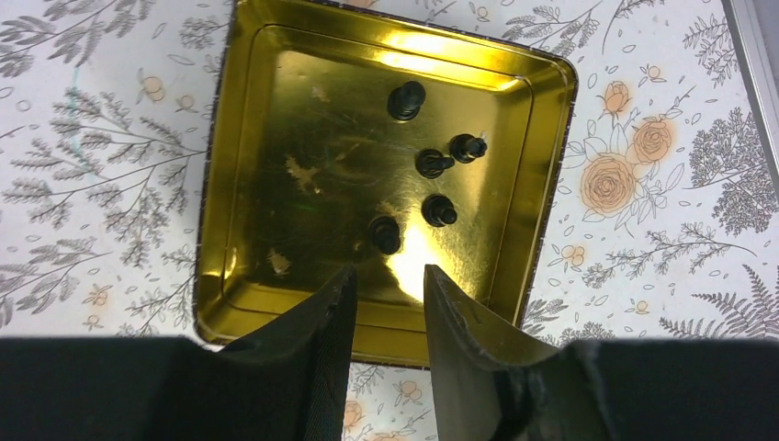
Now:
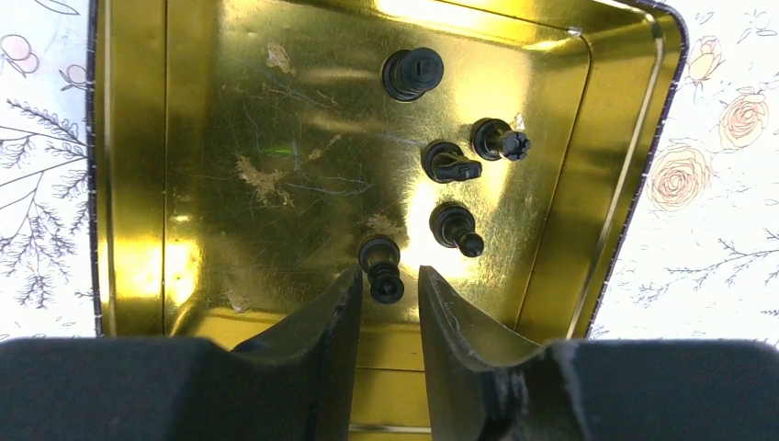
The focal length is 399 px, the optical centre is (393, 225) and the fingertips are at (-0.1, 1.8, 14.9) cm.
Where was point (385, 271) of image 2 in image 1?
[389, 241]
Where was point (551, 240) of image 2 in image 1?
[513, 227]
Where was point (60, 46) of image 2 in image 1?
[179, 84]
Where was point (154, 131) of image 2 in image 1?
[235, 137]
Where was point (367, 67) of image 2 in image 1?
[378, 98]
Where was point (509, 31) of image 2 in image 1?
[475, 77]
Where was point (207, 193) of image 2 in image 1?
[264, 182]
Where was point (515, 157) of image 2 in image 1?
[477, 155]
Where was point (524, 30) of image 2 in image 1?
[486, 77]
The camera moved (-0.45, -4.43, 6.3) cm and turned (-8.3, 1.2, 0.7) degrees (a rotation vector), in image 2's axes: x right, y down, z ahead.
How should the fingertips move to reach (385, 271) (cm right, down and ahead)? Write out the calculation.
Same point in image 1: (389, 241)
Lens distortion: small
Corrected for the turn = (389, 241) rotated by (8.3, -1.2, -0.7) degrees = (380, 183)
Shift in y = 183 − 271 = -88 px
Pixels from centre = 183 − 225 = -42 px
Depth = (focal length × move down − pixels from centre × move ahead) / shift = (399 × (-4.43) − (-42) × 6.3) / (-88) = (-1767.57 − (-264.6)) / (-88) = -1502.97 / (-88) = 17.1 cm
Right of the camera = (x − centre x) × depth / focal length = (385 − 393) × 17.1 / 399 = -0.3 cm
Down from the camera = (y − centre y) × depth / focal length = (271 − 225) × 17.1 / 399 = 2.0 cm
Offset = (right, down, depth) − fingertips = (-0.3, 2.0, 17.1) − (-0.1, 1.8, 14.9) = (-0.2, 0.2, 2.2) cm
Between the fingers? maybe
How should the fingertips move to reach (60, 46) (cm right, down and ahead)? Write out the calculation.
Same point in image 1: (179, 84)
Lens distortion: small
Corrected for the turn = (179, 84) rotated by (8.3, -1.2, -0.7) degrees = (151, 16)
Shift in x = 151 − 60 = 91 px
Pixels from centre = 151 − 393 = -242 px
Depth = (focal length × move right − pixels from centre × move ahead) / shift = (399 × (-0.45) − (-242) × 6.3) / 91 = (-179.55 − (-1524.6)) / 91 = 1345.05 / 91 = 14.8 cm
Right of the camera ≈ -12.6 cm
Down from the camera ≈ -6.7 cm
Offset = (right, down, depth) − fingertips = (-12.6, -6.7, 14.8) − (-0.1, 1.8, 14.9) = (-12.5, -8.5, -0.1) cm
Between the fingers? no
